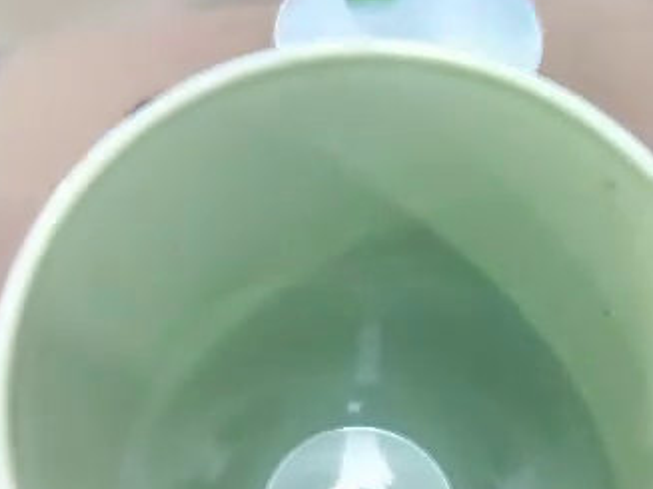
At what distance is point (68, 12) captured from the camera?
196.3 cm

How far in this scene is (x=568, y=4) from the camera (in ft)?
1.84

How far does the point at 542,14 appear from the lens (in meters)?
0.56

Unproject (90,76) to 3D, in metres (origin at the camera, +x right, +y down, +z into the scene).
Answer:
(-0.192, -0.136, 0.559)

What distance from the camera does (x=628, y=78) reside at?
1.689ft

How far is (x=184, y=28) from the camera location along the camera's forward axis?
0.58 meters

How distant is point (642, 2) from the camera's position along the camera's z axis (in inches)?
22.06

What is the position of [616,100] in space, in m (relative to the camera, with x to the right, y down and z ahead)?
(0.212, -0.110, 0.503)

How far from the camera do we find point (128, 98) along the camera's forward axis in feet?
1.78

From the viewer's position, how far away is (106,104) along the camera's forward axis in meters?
0.54

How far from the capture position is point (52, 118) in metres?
0.54

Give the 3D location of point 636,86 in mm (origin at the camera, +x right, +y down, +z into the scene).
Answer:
(232, -125, 510)
